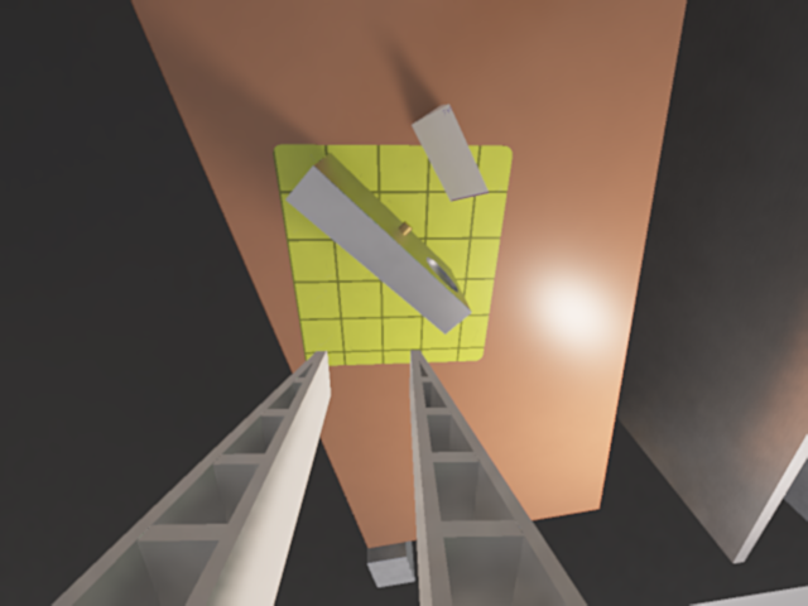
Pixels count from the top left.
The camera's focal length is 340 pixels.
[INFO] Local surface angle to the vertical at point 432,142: 38°
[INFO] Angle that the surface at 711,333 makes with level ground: 90°
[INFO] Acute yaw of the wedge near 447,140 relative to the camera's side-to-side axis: 60°
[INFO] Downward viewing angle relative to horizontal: 61°
